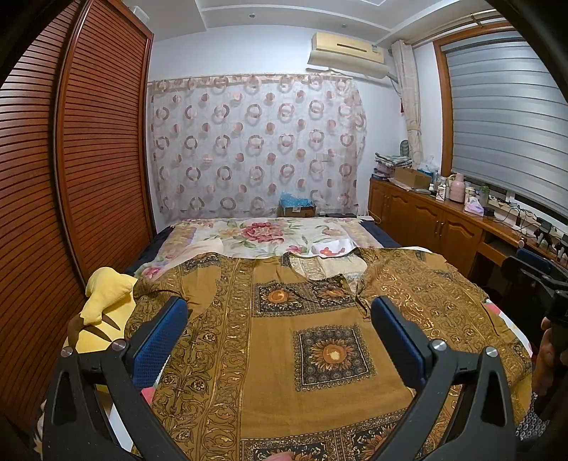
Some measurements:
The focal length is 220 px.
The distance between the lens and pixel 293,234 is 133 centimeters.
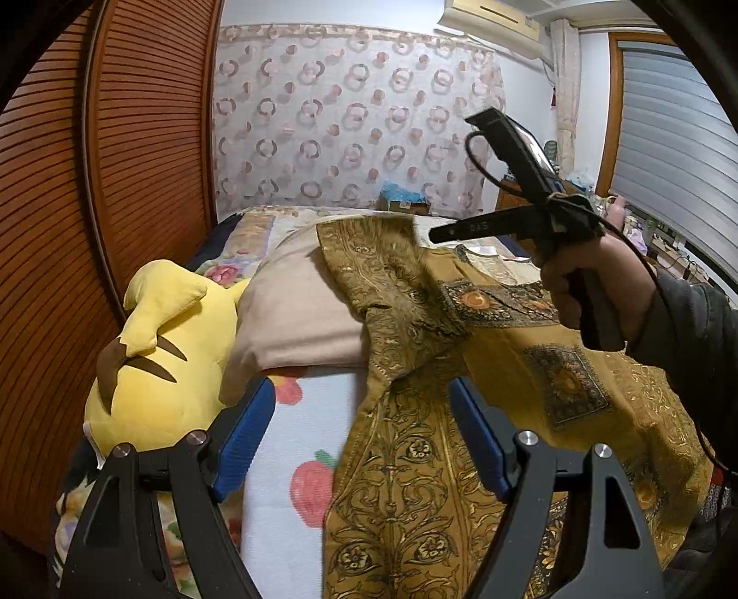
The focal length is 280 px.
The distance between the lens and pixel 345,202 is 200 centimeters.
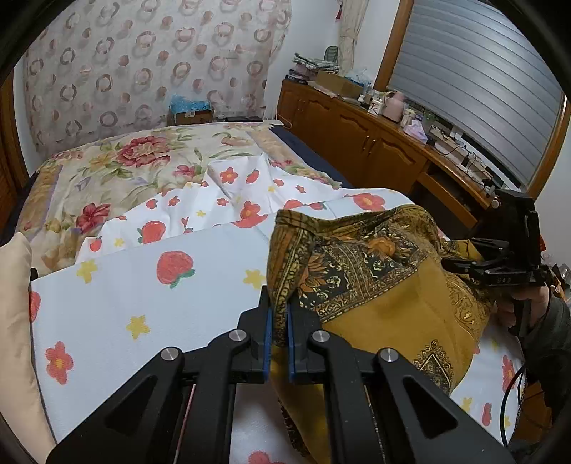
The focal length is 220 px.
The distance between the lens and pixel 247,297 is 16 centimeters.
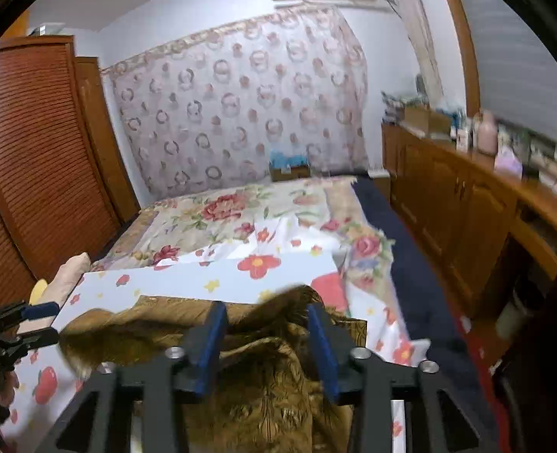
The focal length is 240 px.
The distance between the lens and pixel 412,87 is 158 centimeters.
